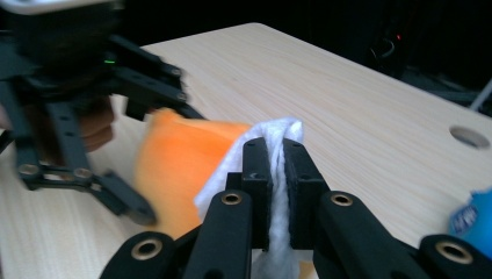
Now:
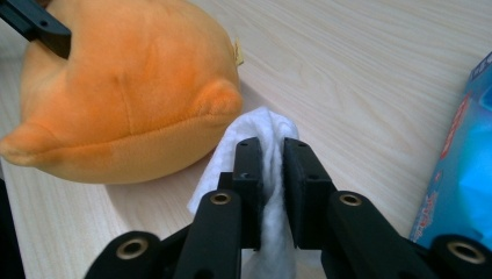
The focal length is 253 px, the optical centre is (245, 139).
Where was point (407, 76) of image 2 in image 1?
[398, 212]
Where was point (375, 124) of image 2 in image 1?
hidden
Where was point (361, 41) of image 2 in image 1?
[355, 171]
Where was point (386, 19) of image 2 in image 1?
[372, 149]
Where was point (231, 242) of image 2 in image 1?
on the gripper
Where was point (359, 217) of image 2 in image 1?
on the gripper
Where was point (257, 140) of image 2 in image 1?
on the gripper
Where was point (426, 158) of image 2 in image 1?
out of view
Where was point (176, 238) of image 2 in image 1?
on the gripper
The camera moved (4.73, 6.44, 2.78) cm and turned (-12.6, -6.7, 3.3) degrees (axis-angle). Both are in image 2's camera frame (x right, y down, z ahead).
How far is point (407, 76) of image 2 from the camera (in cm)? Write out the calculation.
Match in image 1: (398, 212)
Lens distortion: small
Without the rotation = (398, 212) rotated by (12.6, 6.7, -3.3) degrees = (438, 148)
Shift in y = 148 − 76 = 72 px
Pixels from centre = 148 − 139 = 9 px
Depth = (focal length × move down − pixels from centre × move ahead) ÷ shift = (253 × 6.44 − 9 × 2.78) ÷ 72 = (1629.32 − 25.02) ÷ 72 = 1604.3 ÷ 72 = 22.3 cm
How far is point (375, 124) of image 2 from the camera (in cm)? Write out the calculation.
Match in image 1: hidden, so can't triangulate
Depth ≈ 19.0 cm
